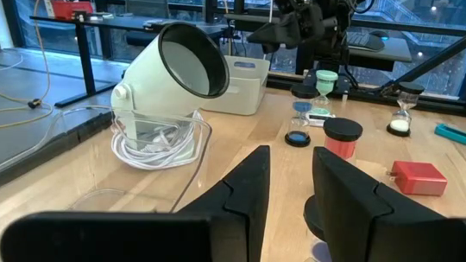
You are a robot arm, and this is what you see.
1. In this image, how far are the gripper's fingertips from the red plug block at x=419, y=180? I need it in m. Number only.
0.339
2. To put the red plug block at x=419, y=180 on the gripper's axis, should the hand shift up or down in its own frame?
down
